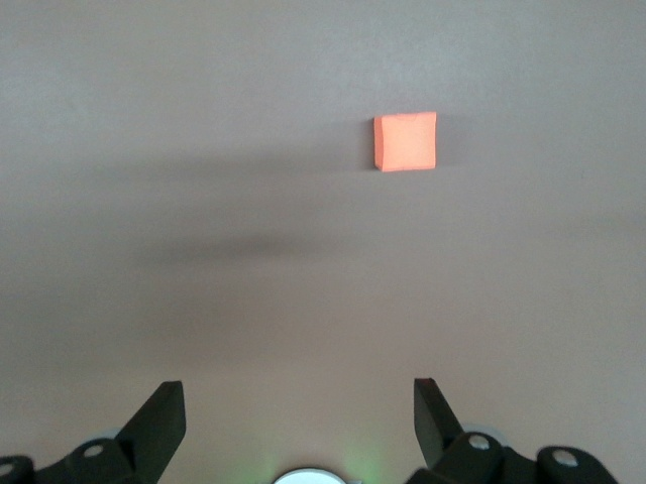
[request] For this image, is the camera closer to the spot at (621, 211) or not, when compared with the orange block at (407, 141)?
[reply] nope
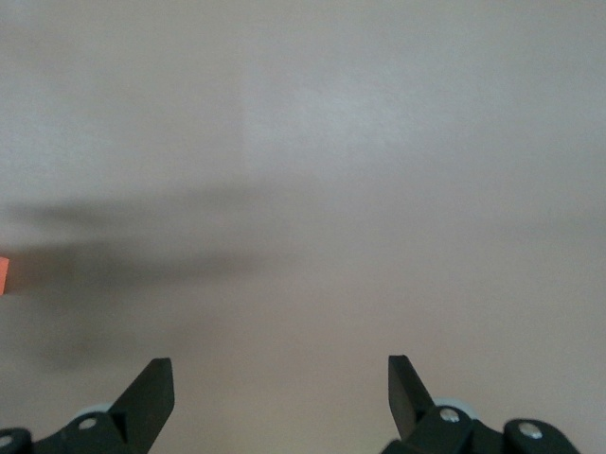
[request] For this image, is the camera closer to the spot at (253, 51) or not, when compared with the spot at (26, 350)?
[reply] yep
